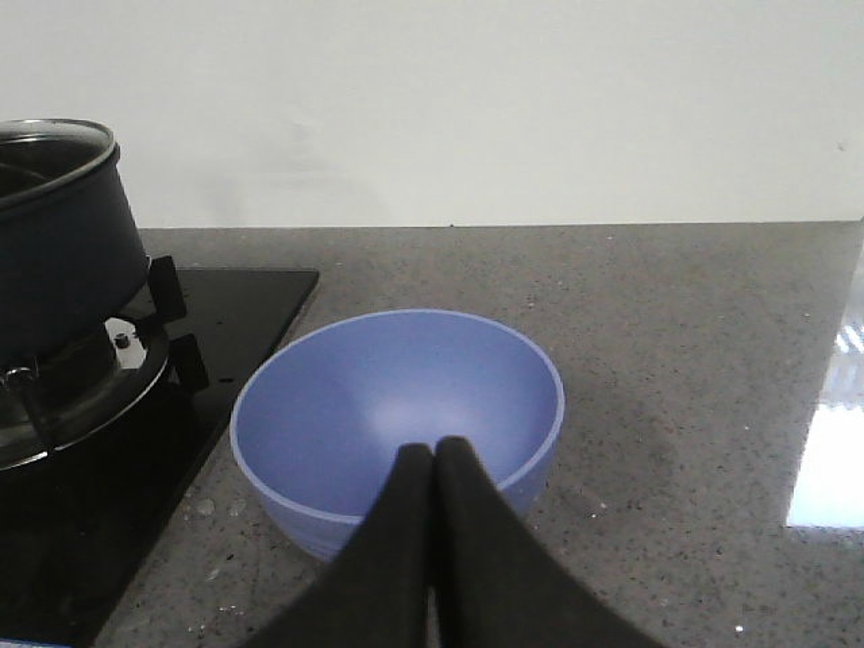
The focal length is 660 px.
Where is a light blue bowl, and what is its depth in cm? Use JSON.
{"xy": [373, 384], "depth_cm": 36.7}
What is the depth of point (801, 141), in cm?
56.3
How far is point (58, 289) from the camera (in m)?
0.359
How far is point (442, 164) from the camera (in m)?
0.614
